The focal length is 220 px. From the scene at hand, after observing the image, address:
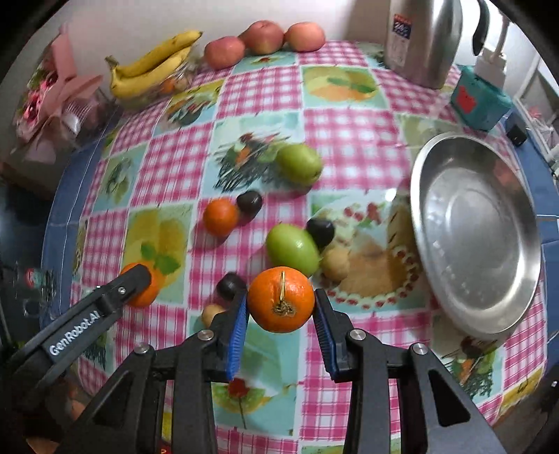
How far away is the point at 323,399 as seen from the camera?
15.2 cm

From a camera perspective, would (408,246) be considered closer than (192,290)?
Yes

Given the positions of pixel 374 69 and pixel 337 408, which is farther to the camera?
pixel 374 69

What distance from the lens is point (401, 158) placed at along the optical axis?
20.6cm

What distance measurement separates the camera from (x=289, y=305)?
10.0cm

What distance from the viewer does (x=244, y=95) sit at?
26.9 cm

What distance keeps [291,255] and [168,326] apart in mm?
162

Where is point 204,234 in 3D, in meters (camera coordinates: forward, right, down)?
(0.224, -0.081, -0.006)

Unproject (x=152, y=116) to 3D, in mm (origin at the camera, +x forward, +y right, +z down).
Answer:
(305, -240, -236)

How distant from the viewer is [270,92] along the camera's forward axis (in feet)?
0.86

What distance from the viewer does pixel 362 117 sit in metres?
0.23

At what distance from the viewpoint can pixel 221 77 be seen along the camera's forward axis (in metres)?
0.30

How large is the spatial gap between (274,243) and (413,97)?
1.017 ft

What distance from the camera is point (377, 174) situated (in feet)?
0.68

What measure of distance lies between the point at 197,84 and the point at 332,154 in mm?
311

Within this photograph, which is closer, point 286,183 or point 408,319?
point 408,319

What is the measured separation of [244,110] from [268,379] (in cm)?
32.8
